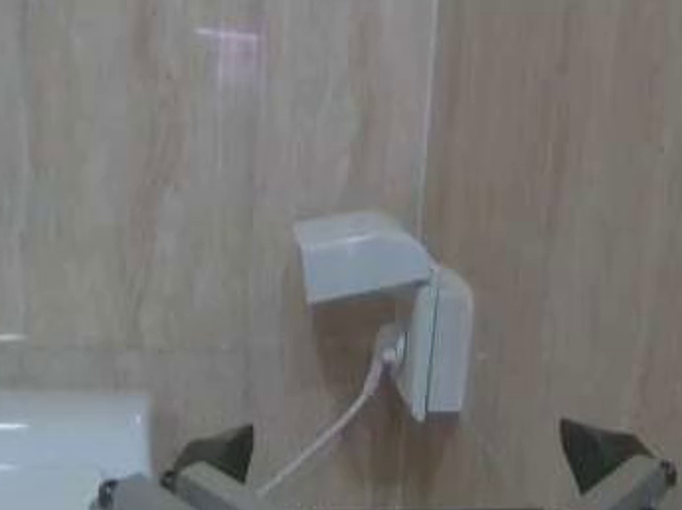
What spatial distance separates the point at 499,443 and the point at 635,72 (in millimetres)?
212

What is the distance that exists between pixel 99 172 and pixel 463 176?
304 millimetres

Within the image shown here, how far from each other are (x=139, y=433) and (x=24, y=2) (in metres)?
0.28

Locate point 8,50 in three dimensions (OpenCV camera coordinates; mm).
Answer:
(-271, -126, 541)

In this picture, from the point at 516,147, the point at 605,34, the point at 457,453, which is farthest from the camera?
the point at 457,453

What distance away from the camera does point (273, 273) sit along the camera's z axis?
54.8cm

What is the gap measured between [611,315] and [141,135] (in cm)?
39.4

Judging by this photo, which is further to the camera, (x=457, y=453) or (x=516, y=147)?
(x=457, y=453)

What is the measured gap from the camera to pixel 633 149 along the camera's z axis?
0.30 meters

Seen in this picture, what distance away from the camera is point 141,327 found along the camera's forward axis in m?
0.57

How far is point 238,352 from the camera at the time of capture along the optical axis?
56.1cm

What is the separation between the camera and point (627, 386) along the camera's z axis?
303 mm

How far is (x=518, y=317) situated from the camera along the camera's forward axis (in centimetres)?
41.5

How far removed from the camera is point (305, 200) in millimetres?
539

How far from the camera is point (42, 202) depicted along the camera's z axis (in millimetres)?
555

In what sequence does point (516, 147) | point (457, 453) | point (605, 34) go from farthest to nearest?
point (457, 453)
point (516, 147)
point (605, 34)

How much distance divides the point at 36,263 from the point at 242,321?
17.7 centimetres

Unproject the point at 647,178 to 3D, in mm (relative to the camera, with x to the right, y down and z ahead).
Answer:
(146, -27, 295)

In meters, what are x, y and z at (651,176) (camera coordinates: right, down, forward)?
(0.146, -0.028, 0.292)

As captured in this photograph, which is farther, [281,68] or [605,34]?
[281,68]

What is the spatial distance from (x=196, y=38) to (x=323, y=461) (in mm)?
283

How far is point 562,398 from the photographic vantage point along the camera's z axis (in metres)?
0.36

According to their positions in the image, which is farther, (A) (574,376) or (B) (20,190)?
(B) (20,190)
